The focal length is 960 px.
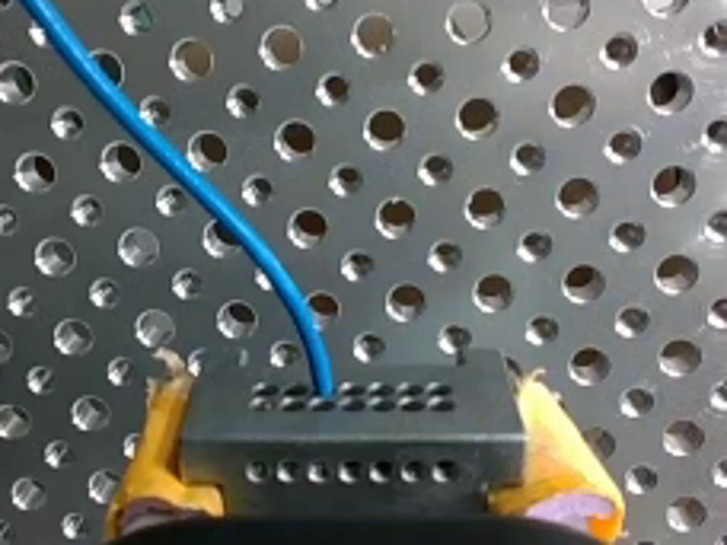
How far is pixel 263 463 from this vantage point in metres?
0.122

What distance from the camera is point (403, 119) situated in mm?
211

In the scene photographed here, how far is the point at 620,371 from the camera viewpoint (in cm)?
22.4

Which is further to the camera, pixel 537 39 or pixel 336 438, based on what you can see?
pixel 537 39

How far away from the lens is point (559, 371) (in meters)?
0.225

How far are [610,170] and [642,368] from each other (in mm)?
47

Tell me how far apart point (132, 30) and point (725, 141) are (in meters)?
0.131

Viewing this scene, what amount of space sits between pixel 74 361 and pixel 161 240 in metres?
0.038

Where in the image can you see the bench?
[690, 196]

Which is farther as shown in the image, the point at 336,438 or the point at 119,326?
the point at 119,326

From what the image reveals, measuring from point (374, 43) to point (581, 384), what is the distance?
0.301ft

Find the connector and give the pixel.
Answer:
[352, 428]

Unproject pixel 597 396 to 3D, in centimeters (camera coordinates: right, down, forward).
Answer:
(5.5, 2.9, 22.6)

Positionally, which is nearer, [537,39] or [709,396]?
[537,39]

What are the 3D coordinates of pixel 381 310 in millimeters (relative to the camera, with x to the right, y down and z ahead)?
(4, 9, 222)

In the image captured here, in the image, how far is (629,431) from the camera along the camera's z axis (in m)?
0.228

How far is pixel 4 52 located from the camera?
210 millimetres

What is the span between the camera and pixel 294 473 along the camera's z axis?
0.122m

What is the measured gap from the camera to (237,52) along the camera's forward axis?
0.208 m
